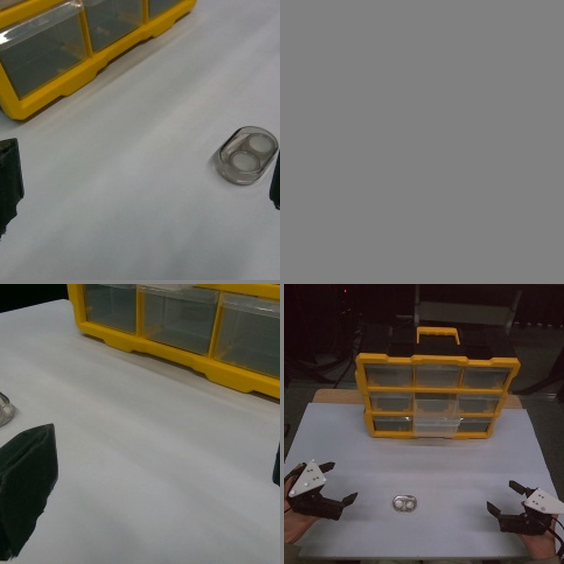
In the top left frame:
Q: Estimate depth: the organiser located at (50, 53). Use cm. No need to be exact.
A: ~30 cm
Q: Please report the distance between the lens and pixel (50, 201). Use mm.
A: ~230 mm
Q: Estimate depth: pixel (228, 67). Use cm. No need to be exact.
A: ~36 cm
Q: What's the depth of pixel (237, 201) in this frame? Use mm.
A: ~227 mm
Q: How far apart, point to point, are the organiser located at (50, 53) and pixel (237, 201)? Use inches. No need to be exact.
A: ~10 in
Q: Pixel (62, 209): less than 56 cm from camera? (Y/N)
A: Y
